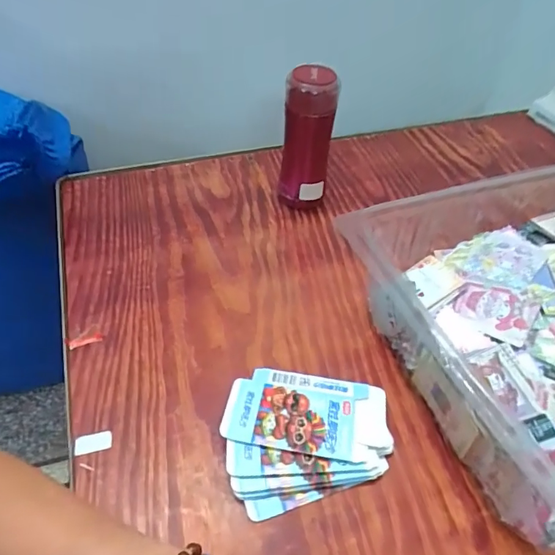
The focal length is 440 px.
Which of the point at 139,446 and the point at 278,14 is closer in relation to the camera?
the point at 139,446

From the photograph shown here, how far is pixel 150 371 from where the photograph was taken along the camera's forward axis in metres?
0.469

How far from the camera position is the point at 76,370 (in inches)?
18.17

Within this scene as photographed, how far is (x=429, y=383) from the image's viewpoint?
1.398 ft

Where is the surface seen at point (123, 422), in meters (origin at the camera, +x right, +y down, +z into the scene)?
(-0.150, 0.140, 0.431)

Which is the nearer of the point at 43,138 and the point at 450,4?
the point at 43,138

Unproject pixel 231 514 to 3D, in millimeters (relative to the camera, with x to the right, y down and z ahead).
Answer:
(-39, 200, 376)

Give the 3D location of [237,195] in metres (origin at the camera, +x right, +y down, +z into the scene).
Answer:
(-0.060, -0.123, 0.669)

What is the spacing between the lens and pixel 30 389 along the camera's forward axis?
3.657ft

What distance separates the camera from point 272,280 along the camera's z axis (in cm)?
56.7

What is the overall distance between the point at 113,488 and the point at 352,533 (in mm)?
208

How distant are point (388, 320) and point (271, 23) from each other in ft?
1.316

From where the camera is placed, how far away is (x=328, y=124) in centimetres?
56.6

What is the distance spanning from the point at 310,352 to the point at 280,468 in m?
0.133

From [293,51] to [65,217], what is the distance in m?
0.425

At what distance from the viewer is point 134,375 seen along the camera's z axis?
0.464 metres

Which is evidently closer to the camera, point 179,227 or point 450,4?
point 179,227

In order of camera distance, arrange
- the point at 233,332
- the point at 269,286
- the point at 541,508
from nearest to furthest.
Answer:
the point at 541,508
the point at 233,332
the point at 269,286

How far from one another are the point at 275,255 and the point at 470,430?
13.23 inches

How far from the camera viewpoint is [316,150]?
583mm

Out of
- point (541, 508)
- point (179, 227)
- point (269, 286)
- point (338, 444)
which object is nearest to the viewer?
point (541, 508)

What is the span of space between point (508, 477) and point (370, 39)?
2.348 feet

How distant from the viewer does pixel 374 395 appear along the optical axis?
0.445 meters
